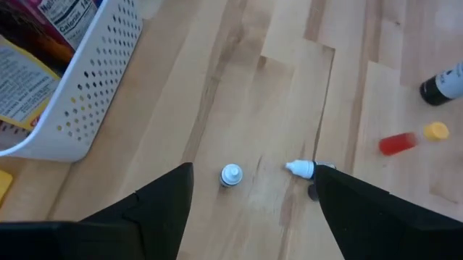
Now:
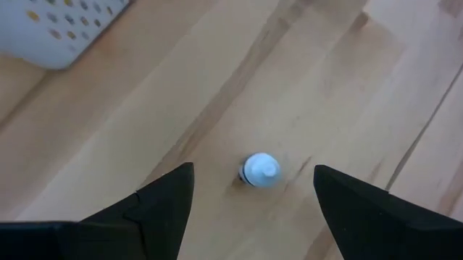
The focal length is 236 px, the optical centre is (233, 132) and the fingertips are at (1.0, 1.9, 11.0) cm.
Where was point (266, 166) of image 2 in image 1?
[233, 170]
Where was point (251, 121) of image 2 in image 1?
[217, 146]
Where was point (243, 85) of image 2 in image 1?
[204, 126]
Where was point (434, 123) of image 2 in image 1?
[326, 109]
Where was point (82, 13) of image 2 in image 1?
[89, 119]
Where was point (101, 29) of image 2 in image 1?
[99, 124]
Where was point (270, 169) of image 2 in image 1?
[235, 170]
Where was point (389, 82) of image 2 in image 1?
[291, 94]
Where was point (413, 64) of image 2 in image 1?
[301, 78]
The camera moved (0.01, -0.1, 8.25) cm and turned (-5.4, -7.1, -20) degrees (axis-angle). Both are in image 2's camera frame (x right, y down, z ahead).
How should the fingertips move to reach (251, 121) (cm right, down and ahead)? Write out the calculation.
In image 1: (217, 146)
Lens distortion: small
Without the rotation = (217, 146) rotated by (5.4, 7.1, 20) degrees = (246, 123)
Parallax in x = 246 - 251 = -5 px, too small to triangulate
Depth by eye ~ 15.5 cm
Right of the camera = (x - centre x) * depth / focal length = (251 - 233) * 15.5 / 236 = 1.2 cm
Down from the camera = (y - centre y) * depth / focal length = (121 - 132) * 15.5 / 236 = -0.7 cm
From the fingertips = (right, down, depth) - fingertips = (1.2, -0.7, 15.5) - (1.0, 1.9, 11.0) = (0.2, -2.6, 4.5) cm
If I closed now, would that point be between the fingertips? no
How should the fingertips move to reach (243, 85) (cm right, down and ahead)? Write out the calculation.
In image 1: (204, 126)
Lens distortion: small, but there's too little parallax to triangulate reliably
Depth by eye ~ 15.9 cm
Right of the camera = (x - centre x) * depth / focal length = (243 - 233) * 15.9 / 236 = 0.7 cm
Down from the camera = (y - centre y) * depth / focal length = (85 - 132) * 15.9 / 236 = -3.2 cm
From the fingertips = (right, down, depth) - fingertips = (0.7, -3.2, 15.9) - (1.0, 1.9, 11.0) = (-0.3, -5.1, 4.9) cm
If I closed now, would that point be between the fingertips? no
